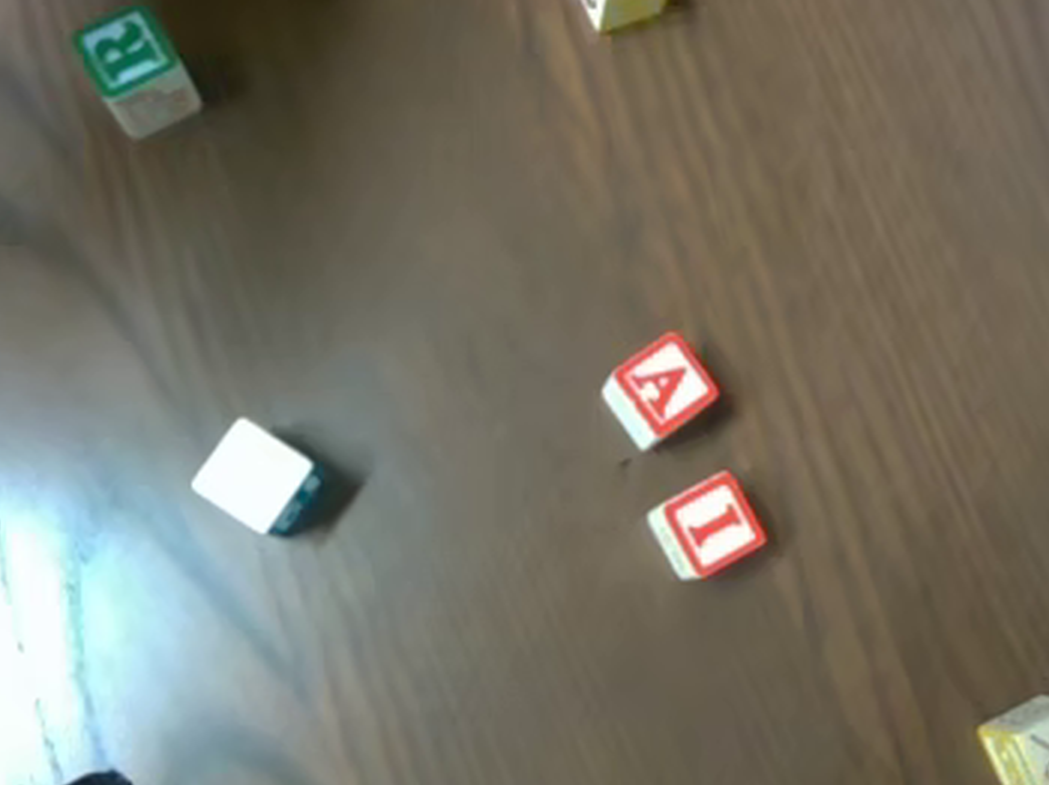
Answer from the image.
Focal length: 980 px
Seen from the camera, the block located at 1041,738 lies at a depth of 36 centimetres.
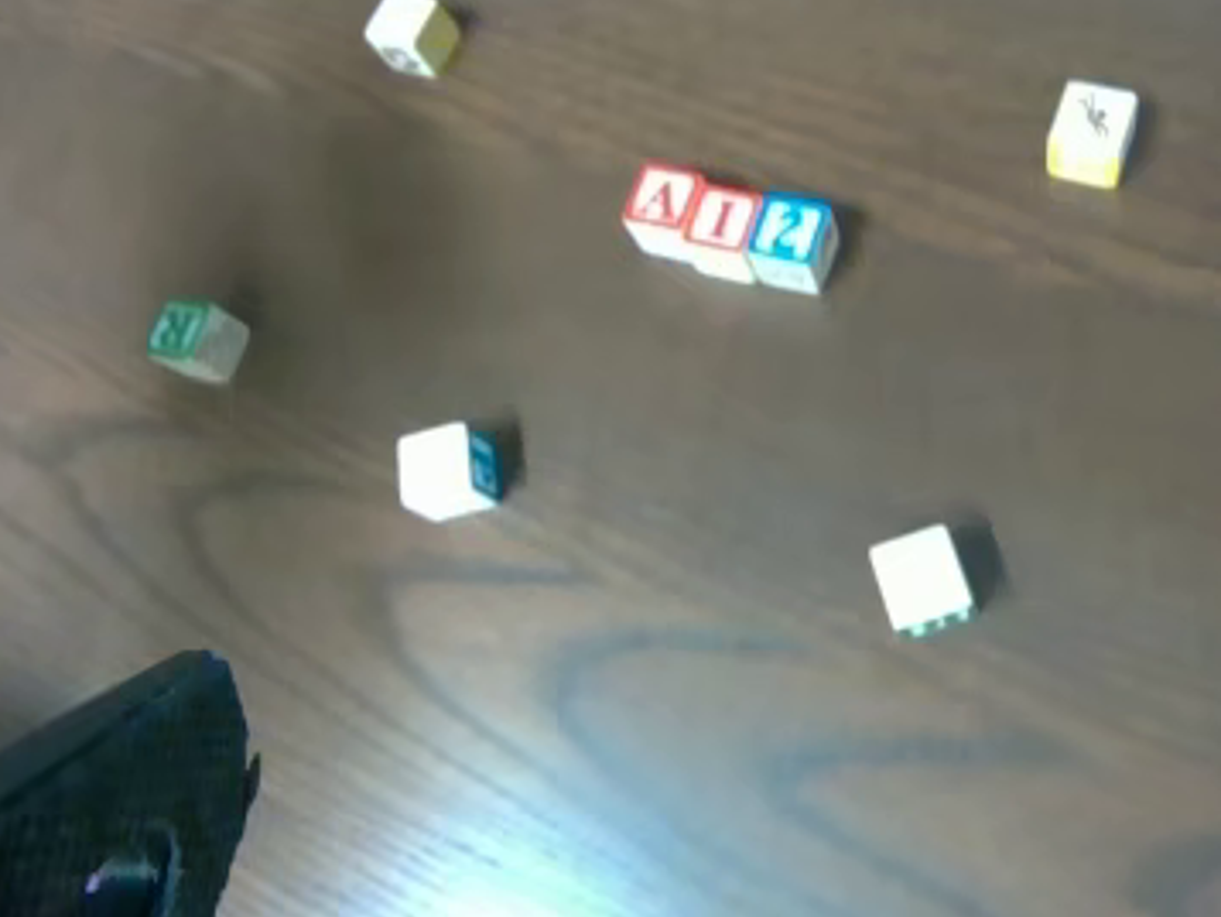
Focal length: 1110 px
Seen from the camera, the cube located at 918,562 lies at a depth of 41 centimetres.
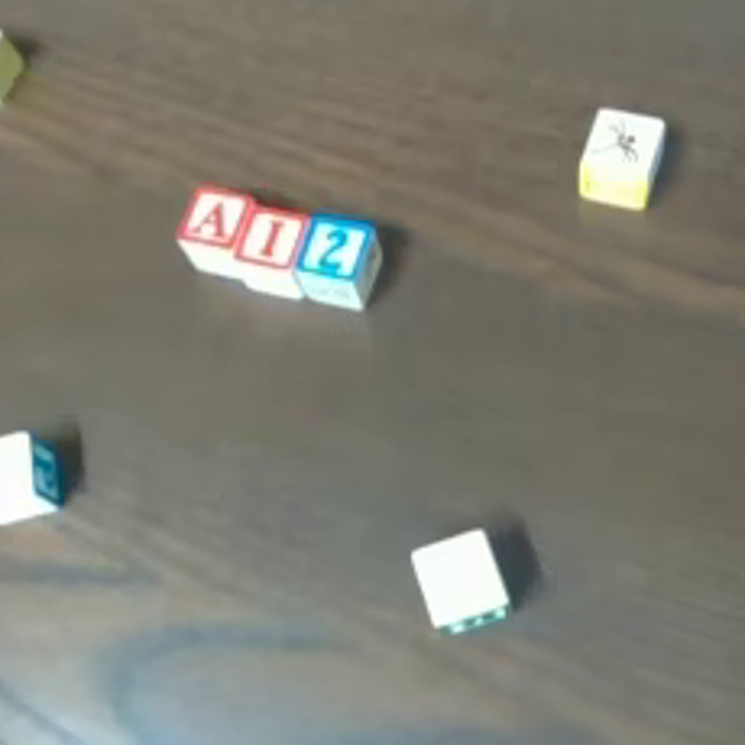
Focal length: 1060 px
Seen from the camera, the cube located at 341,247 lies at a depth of 47 centimetres.
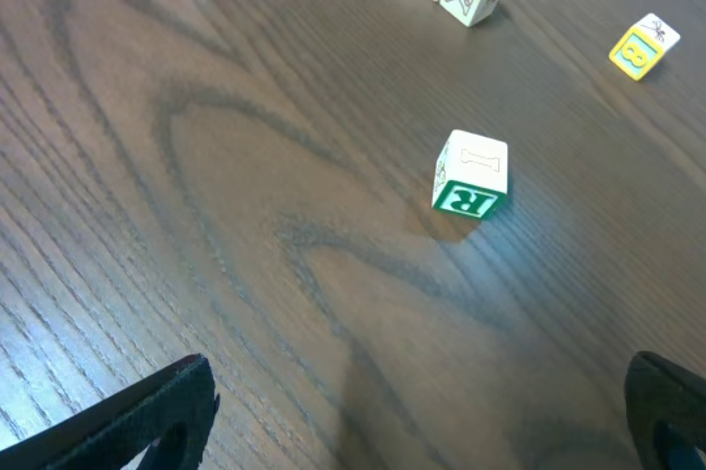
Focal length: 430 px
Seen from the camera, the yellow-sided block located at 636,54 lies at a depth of 31 centimetres.
